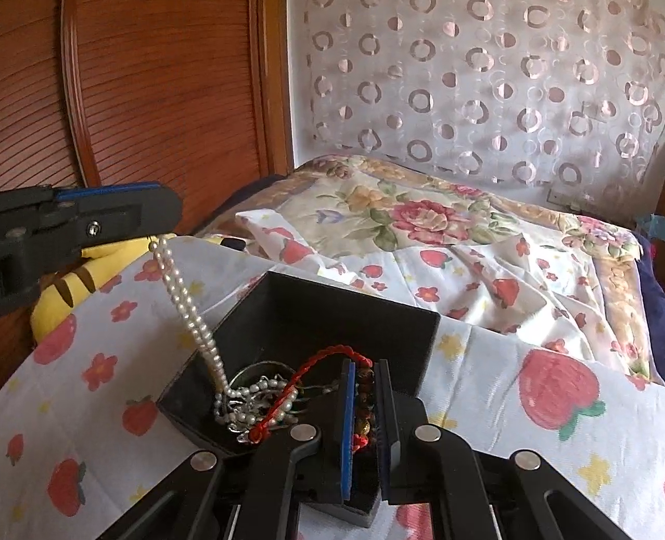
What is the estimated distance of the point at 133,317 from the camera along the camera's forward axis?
288 millimetres

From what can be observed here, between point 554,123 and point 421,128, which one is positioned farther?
point 421,128

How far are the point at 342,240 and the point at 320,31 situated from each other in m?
1.648

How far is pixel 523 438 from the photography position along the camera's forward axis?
0.165 metres

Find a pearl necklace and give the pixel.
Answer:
[185,305]

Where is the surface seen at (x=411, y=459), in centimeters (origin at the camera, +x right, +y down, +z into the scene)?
(1.9, 4.8, 7.0)

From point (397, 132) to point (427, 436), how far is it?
2.017 m

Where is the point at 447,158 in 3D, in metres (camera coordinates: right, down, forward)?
(0.682, -0.691, 1.784)

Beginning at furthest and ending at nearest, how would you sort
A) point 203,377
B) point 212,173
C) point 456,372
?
point 212,173, point 456,372, point 203,377

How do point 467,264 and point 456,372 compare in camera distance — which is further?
point 467,264

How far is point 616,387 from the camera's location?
0.174 meters

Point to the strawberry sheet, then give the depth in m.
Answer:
(548, 439), 0.159 m

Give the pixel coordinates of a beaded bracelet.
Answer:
(364, 399)

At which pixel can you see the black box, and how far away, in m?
[314, 313], 0.226 m

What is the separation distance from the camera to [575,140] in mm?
1303

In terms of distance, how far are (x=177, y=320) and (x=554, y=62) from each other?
76.84 inches

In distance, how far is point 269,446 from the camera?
71mm

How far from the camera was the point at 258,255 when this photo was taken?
723 mm

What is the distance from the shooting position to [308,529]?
137 millimetres

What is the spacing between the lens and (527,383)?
19.8 cm

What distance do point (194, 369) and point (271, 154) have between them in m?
1.226
